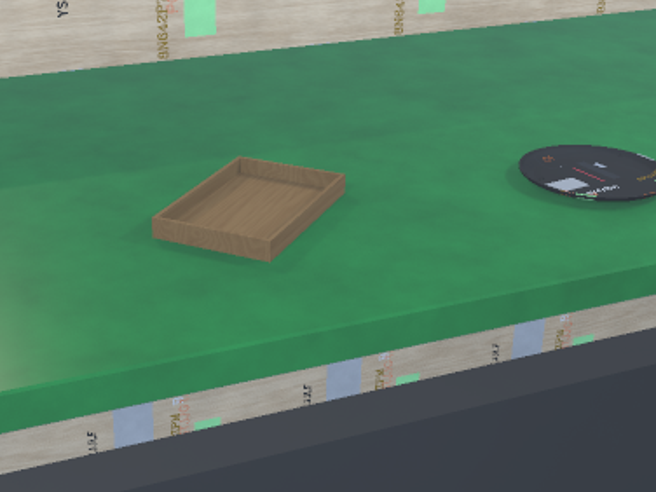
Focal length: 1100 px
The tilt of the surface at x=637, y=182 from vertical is 90 degrees.
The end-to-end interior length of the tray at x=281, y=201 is 15 cm.
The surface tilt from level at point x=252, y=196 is 0 degrees.
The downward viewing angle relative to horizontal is 25 degrees.
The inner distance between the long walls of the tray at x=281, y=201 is 10 cm.
